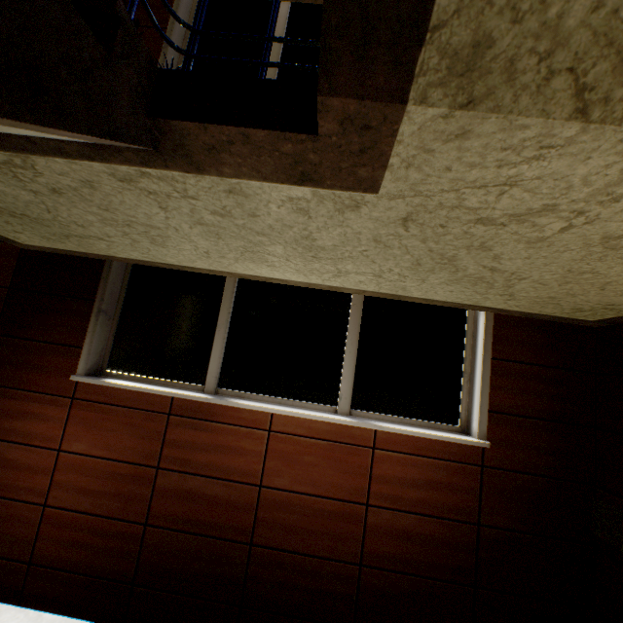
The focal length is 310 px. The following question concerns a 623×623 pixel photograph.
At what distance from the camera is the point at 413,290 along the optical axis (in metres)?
2.73

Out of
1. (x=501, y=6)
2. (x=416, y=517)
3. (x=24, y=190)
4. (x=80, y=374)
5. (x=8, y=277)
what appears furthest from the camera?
(x=8, y=277)

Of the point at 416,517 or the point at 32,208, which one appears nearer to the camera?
the point at 32,208

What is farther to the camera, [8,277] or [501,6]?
[8,277]

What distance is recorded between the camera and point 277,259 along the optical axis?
243cm

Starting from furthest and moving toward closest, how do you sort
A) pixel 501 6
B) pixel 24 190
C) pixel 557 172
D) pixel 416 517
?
pixel 416 517 > pixel 24 190 > pixel 557 172 > pixel 501 6

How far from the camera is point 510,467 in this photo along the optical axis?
2.87 m

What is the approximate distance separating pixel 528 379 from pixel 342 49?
325cm

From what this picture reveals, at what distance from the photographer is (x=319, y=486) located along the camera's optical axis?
2.90 meters

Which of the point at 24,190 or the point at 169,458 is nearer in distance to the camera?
the point at 24,190

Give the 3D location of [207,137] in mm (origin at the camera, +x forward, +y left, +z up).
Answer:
(1131, 376, 631)

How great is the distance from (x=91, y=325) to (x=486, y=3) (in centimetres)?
375

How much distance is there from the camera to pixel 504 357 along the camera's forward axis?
3031 millimetres

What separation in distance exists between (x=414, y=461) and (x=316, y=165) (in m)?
2.77

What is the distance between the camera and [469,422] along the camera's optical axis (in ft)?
9.99

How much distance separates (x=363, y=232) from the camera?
1.72 meters

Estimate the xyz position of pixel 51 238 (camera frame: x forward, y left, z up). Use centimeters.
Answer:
(284, 237, 66)

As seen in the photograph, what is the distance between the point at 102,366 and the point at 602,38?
13.4 feet

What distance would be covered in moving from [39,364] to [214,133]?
11.2 ft

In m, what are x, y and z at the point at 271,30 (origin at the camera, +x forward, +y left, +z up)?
(1.32, 0.17, 1.19)

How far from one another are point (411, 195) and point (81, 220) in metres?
2.26

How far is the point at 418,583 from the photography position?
108 inches

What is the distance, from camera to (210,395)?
10.2ft
